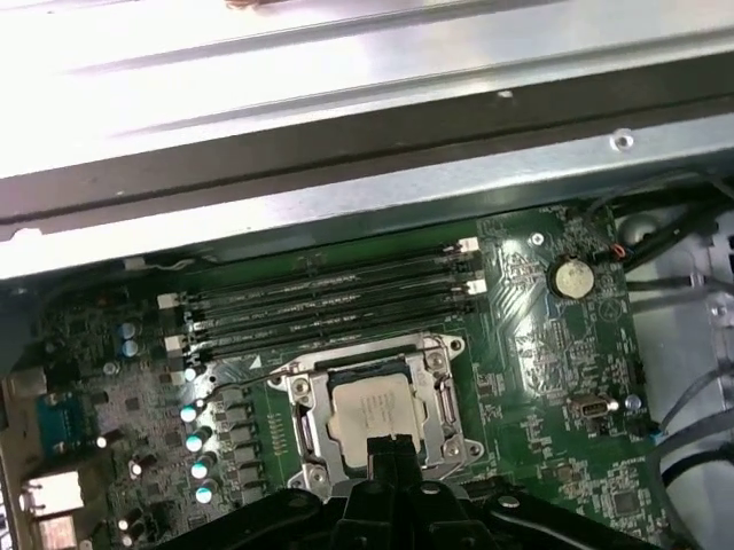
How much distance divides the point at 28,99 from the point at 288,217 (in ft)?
0.847

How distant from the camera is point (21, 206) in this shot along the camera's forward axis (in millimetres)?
83

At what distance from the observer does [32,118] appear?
0.253 metres

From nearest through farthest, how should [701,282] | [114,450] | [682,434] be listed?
[682,434]
[114,450]
[701,282]

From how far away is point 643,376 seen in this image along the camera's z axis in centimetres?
23.5

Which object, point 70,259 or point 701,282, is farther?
point 701,282

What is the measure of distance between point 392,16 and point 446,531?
264mm

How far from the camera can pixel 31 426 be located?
213 millimetres

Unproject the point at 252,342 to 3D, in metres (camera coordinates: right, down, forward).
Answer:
(-0.057, 0.032, 0.233)

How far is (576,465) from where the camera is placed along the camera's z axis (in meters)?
0.238

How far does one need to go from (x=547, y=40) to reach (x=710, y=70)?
8.25 inches

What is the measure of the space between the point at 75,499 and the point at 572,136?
241 mm

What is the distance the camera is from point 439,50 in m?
0.263

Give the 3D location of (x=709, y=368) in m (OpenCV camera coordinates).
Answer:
(0.196, 0.050, 0.255)

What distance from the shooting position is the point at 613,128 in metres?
0.087

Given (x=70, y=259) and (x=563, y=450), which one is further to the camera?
(x=563, y=450)

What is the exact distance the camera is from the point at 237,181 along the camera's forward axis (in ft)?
0.280

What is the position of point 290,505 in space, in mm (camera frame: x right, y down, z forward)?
(-17, 53, 105)

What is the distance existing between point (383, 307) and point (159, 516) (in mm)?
156

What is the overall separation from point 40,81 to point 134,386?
0.590ft

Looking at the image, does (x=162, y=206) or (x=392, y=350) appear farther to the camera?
(x=392, y=350)

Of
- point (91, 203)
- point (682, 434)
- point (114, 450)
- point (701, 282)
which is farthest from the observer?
point (701, 282)

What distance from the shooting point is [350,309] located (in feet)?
0.765
